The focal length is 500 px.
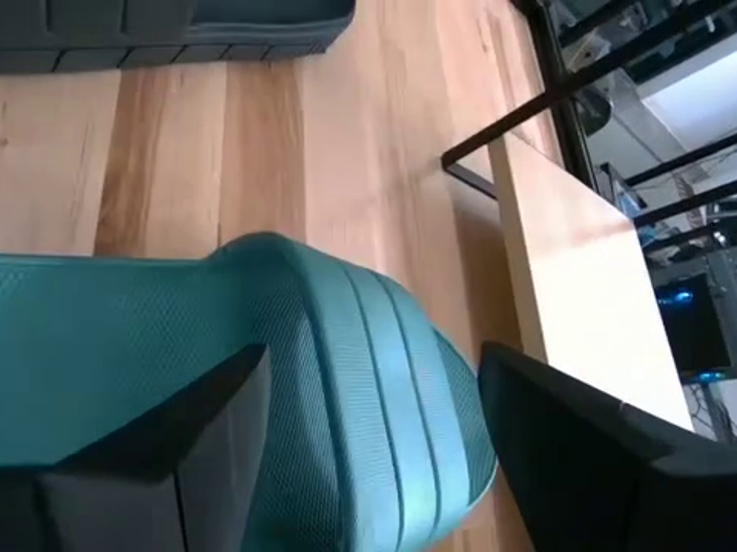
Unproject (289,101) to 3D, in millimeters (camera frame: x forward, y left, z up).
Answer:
(247, 40, 88)

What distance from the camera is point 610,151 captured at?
3.724 metres

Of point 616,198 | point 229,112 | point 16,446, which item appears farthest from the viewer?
point 616,198

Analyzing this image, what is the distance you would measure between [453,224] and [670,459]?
263mm

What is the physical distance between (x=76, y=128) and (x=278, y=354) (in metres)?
0.111

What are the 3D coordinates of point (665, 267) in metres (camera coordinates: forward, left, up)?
(2.957, -1.700, 0.049)

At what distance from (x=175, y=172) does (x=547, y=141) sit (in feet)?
1.309

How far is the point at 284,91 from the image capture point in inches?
9.74

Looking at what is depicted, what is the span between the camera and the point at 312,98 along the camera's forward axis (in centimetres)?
26.1

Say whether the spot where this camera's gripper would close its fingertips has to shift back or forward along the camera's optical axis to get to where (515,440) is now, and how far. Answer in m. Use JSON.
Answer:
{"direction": "back", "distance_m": 0.019}

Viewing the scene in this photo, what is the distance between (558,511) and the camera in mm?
78

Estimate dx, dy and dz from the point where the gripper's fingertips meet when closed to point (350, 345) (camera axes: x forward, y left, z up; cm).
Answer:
(2.3, 0.8, 0.0)

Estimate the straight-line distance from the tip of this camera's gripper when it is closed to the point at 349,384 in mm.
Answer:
19

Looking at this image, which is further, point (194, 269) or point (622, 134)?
point (622, 134)

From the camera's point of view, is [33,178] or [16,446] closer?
[16,446]

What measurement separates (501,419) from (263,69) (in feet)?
0.687

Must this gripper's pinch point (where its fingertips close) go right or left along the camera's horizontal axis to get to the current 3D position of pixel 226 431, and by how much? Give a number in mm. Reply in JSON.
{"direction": "left", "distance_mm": 24}

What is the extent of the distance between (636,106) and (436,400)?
216.71 inches

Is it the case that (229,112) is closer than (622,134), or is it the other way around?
(229,112)

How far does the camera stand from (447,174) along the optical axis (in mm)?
335

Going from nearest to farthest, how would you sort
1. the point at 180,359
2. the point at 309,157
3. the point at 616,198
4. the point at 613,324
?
the point at 180,359 → the point at 309,157 → the point at 613,324 → the point at 616,198

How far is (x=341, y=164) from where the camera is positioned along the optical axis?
10.25 inches

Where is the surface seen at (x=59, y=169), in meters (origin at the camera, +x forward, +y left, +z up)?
(0.156, 0.102, 0.035)

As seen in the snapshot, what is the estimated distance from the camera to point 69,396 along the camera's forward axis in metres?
0.113

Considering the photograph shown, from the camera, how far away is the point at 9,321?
0.110 meters

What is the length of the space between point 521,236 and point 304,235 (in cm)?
12.5

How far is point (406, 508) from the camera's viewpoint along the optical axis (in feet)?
0.439
